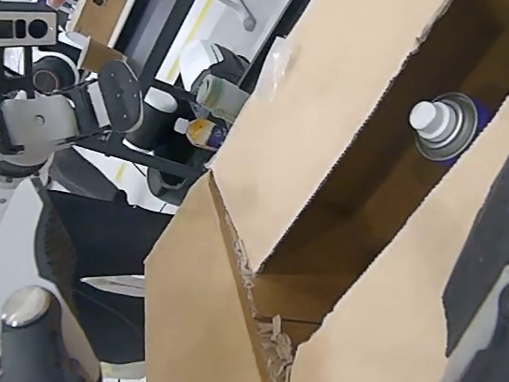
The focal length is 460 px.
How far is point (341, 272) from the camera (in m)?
0.351
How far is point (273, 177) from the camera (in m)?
0.309
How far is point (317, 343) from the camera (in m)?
0.228
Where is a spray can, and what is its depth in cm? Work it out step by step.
Pixel: (443, 124)
Edge pixels: (420, 153), (466, 95)
Size in pixels = √((466 - 420)² + (153 - 95)²) = 74 px
Actual size ≈ 4.4 cm
Distance = focal length · actual size / size in pixels = 460 · 4.4 / 74 = 27.4 cm
